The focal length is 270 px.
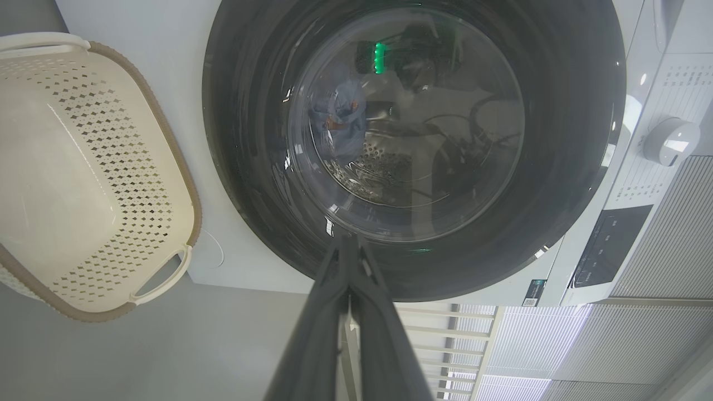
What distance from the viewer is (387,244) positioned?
1.293 ft

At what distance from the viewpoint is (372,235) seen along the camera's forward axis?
39.7 cm

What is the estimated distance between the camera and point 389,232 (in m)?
0.399
